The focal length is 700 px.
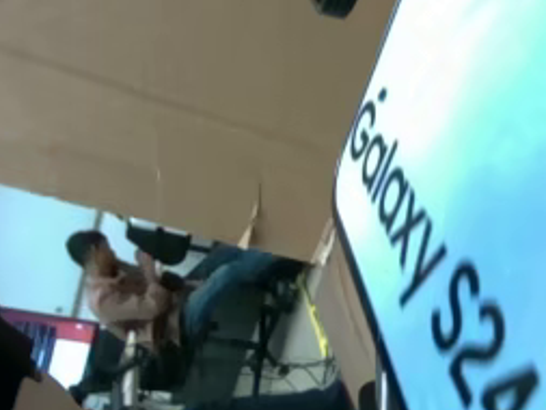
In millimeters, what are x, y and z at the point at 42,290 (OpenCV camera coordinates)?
(-1031, 396, 3429)

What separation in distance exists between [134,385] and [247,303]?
2.666 feet

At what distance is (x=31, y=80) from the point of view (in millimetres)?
822

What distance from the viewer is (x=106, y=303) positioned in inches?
122.75

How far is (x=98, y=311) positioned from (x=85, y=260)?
0.244 m

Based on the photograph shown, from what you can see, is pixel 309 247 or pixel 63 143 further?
pixel 309 247

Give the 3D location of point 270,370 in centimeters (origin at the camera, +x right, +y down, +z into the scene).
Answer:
(-0.1, 82.1, 350.2)

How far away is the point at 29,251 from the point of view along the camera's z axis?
3.407 meters

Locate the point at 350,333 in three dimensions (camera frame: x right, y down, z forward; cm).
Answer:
(8.9, 14.4, 78.0)

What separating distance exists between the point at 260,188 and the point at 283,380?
2.650 m

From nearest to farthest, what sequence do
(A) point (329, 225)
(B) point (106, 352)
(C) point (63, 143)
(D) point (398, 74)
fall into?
(D) point (398, 74) → (C) point (63, 143) → (A) point (329, 225) → (B) point (106, 352)

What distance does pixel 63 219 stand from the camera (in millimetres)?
3409

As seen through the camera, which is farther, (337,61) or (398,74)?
(337,61)

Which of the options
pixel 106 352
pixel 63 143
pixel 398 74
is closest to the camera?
pixel 398 74

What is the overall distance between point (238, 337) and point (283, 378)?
12.51 inches

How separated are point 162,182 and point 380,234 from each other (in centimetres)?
80.3

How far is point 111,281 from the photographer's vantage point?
10.376 ft

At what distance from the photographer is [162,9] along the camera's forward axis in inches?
32.16

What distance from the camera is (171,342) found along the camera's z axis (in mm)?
3383

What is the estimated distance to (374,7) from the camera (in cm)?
83.8

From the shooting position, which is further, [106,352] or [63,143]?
[106,352]

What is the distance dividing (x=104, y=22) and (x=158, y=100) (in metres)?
0.098

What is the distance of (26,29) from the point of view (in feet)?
2.647
